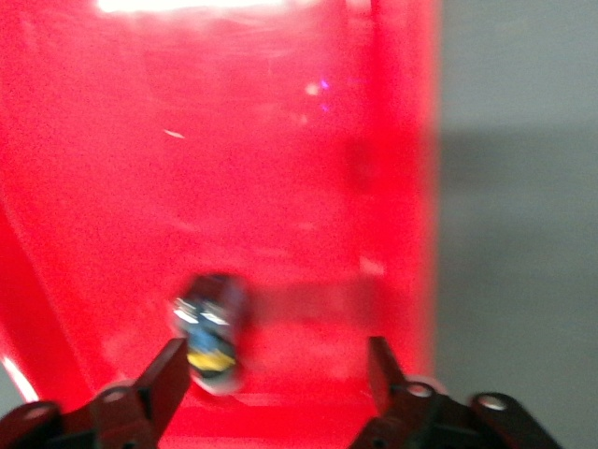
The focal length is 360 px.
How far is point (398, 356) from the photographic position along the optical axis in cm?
21.2

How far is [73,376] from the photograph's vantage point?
0.273 meters

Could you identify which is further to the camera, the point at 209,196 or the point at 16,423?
the point at 209,196

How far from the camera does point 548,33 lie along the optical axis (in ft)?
0.523

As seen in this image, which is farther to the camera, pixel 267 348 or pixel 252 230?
pixel 267 348

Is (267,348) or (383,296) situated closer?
(383,296)

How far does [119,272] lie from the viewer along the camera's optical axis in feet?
0.765

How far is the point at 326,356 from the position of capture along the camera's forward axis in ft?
0.801

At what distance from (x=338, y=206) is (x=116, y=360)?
20.4 cm

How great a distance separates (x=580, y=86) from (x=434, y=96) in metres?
0.066

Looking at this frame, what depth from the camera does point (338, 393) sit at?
0.256 meters

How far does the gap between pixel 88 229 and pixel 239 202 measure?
9.9 centimetres

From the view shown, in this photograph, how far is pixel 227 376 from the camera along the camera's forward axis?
224 mm

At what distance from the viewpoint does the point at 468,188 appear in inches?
7.50

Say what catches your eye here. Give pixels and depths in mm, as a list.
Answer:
- red tray [308, 141]: 187 mm
- blurred button [211, 331]: 206 mm

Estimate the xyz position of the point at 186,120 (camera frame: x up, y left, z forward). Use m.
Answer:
(0.057, 0.060, 0.189)

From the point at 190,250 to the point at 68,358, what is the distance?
0.465 ft

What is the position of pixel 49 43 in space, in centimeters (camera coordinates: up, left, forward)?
(9.2, 12.6, 18.0)
